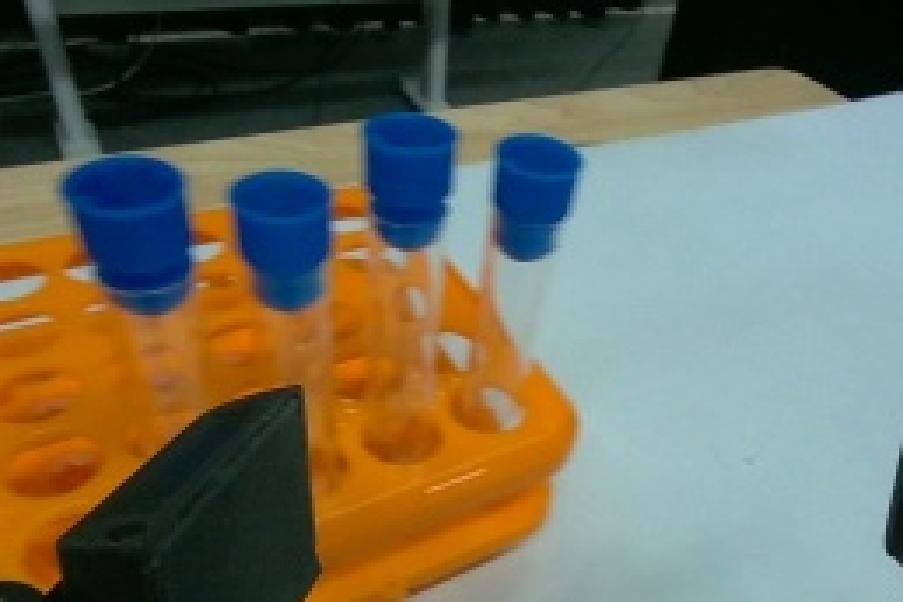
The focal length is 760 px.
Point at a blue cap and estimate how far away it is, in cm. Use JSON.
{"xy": [281, 197], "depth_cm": 12.1}
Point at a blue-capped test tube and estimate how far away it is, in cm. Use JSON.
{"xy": [540, 166], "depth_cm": 13.6}
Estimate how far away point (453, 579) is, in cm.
20.4
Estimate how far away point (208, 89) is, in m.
1.735
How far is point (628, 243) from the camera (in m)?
0.336
